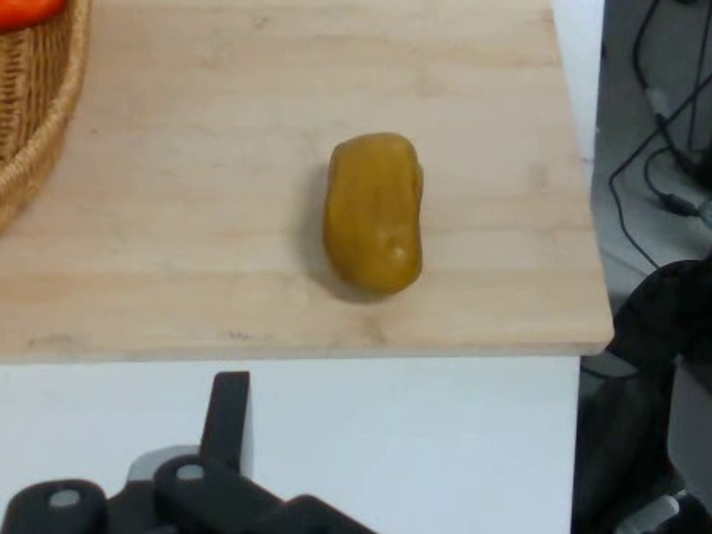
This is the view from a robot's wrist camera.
The range from the camera to the board at (271,98) is 58.6 centimetres.
Of the two, the spot at (604,137) and the potato at (372,213), the farther is the spot at (604,137).
Seen from the camera, the spot at (391,378) lies at a depth of 51.9 centimetres.
Going straight from the spot at (161,385) to the potato at (372,213) covers 14.4 centimetres.
Comparing the spot at (144,399) with the spot at (542,19), the object at greater depth is the spot at (542,19).
